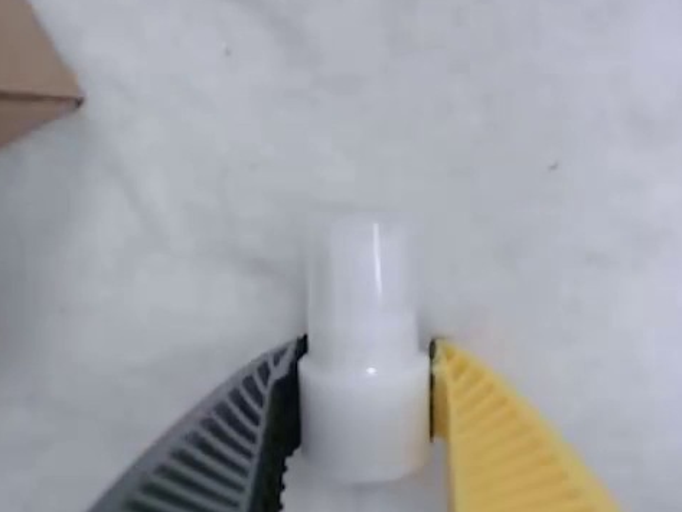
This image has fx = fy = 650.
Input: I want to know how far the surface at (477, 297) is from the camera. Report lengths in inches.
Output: 5.8 in.
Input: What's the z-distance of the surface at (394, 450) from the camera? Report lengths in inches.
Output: 4.9 in.
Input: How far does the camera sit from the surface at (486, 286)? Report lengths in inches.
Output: 5.8 in.
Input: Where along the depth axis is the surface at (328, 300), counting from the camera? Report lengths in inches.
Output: 5.2 in.
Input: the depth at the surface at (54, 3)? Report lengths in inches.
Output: 5.6 in.
